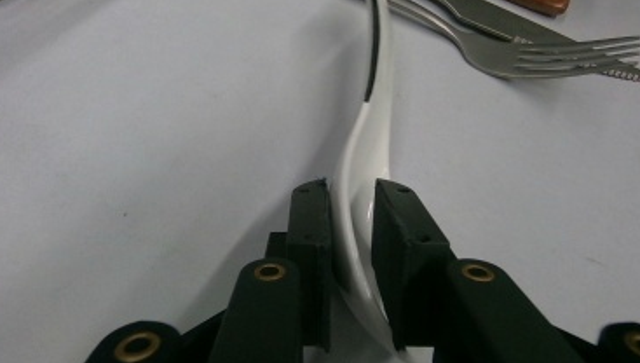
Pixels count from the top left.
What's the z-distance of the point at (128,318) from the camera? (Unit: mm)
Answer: Around 100 mm.
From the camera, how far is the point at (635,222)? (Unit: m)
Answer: Around 0.136 m.
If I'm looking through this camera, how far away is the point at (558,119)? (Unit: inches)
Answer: I'd say 6.1 in.
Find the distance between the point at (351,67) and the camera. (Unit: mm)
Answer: It's 151 mm away.
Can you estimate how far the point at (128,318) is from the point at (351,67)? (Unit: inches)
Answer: About 4.6 in.
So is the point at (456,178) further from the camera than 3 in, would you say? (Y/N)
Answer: Y.
